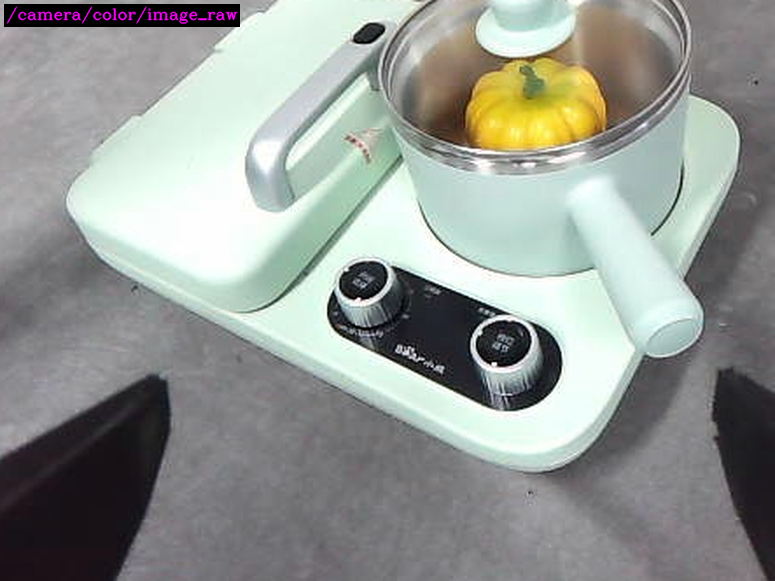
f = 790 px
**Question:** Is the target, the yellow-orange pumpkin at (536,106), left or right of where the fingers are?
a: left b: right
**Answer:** b

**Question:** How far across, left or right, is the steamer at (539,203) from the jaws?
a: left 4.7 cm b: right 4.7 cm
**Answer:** b

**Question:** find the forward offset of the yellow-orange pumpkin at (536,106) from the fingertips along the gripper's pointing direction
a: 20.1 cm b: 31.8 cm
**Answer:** b

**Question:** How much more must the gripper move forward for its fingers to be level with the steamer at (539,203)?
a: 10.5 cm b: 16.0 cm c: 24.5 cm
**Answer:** c

